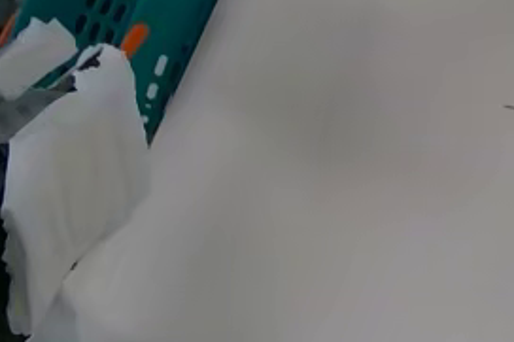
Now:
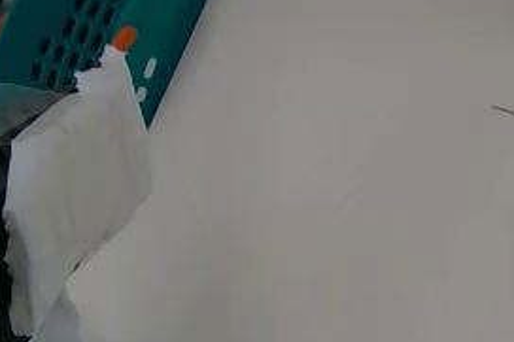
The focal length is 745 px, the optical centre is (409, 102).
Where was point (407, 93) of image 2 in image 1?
[417, 92]
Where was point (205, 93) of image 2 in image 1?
[215, 90]
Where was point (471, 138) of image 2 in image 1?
[481, 138]
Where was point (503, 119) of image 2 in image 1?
out of view
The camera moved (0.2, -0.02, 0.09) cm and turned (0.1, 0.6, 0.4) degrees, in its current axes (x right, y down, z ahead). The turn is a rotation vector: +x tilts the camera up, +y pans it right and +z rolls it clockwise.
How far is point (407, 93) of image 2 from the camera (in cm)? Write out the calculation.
Same point in image 1: (417, 92)
Lens distortion: small
Corrected for the turn = (417, 92) rotated by (-0.1, -0.6, -0.4) degrees = (409, 93)
Disparity in x = 409 − 407 = 2 px, too small to triangulate
Depth by eye ≈ 52.3 cm
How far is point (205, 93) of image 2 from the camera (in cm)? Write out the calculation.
Same point in image 1: (215, 90)
Lens distortion: small
Corrected for the turn = (215, 90) rotated by (-0.1, -0.6, -0.4) degrees = (207, 93)
Disparity in x = 207 − 205 = 2 px, too small to triangulate
Depth by eye ≈ 66.0 cm
